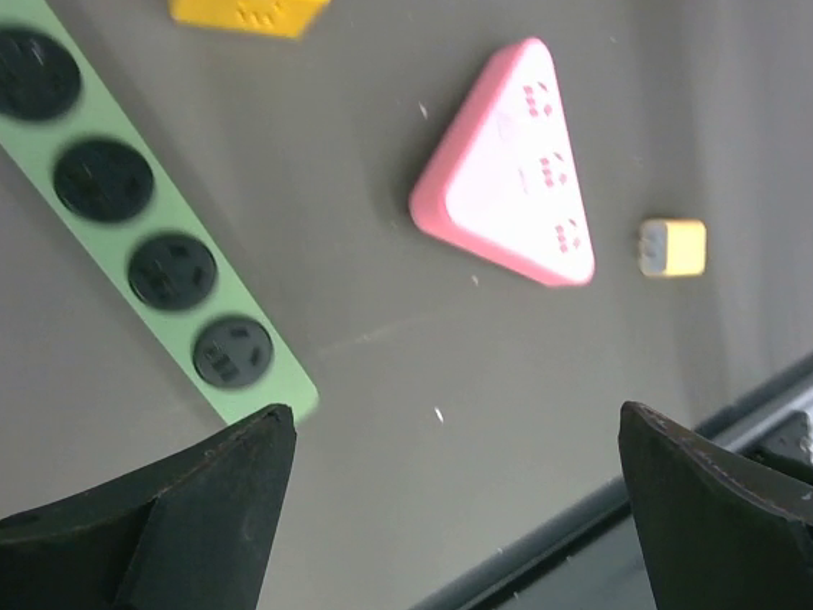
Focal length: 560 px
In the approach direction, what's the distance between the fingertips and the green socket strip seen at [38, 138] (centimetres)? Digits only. 11.8
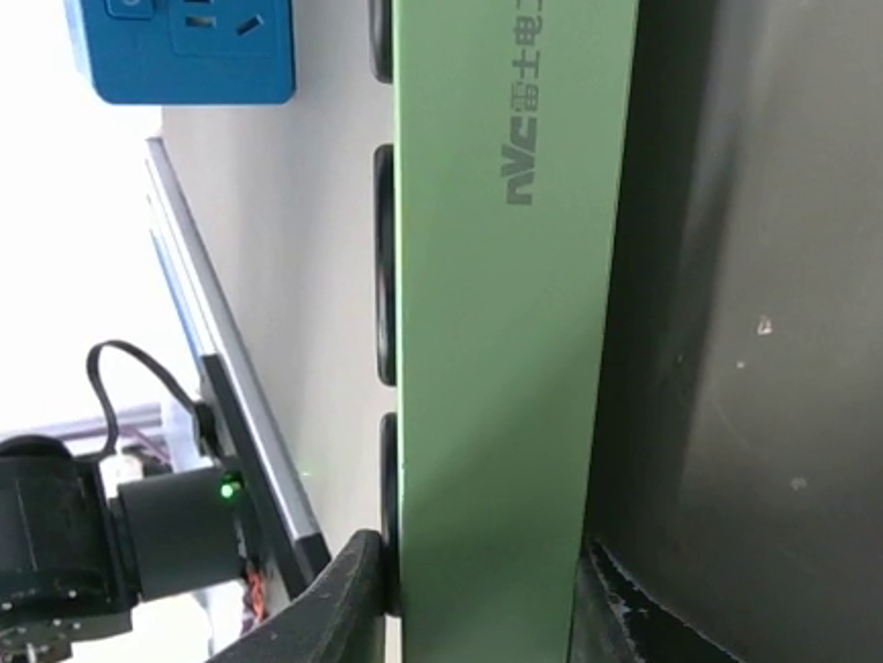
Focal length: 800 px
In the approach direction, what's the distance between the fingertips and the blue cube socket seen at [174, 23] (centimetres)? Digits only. 16.2
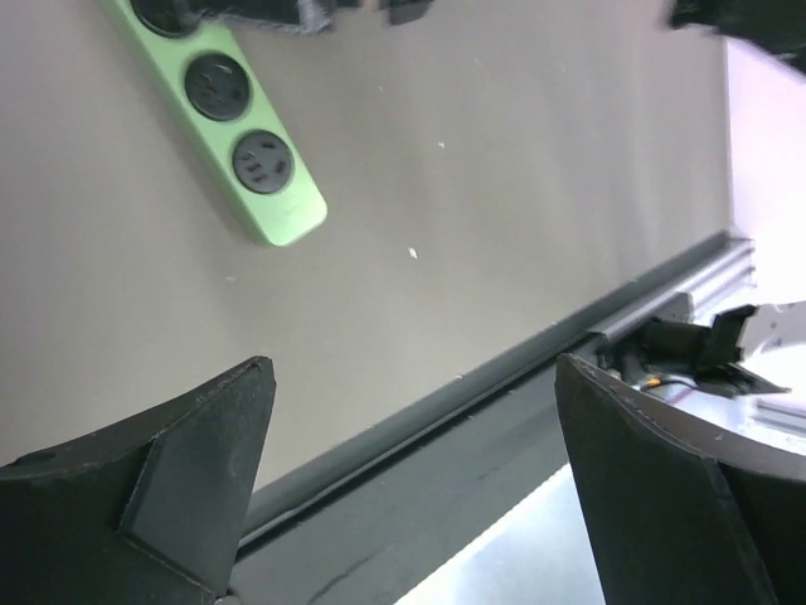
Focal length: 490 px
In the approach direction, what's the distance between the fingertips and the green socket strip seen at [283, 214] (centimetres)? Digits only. 14.7
